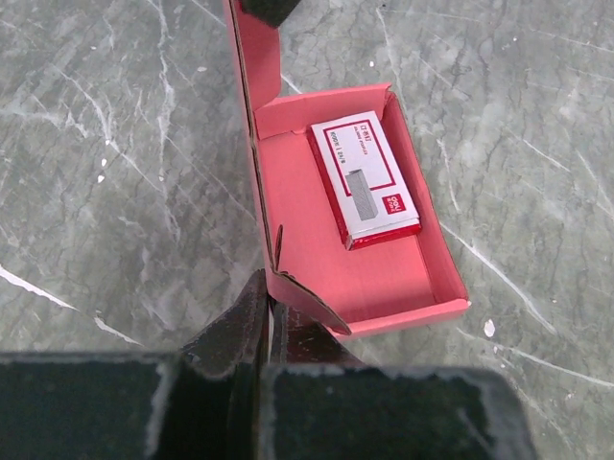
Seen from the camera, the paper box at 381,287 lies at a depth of 0.210 meters.
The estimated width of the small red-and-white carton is 0.039 meters.
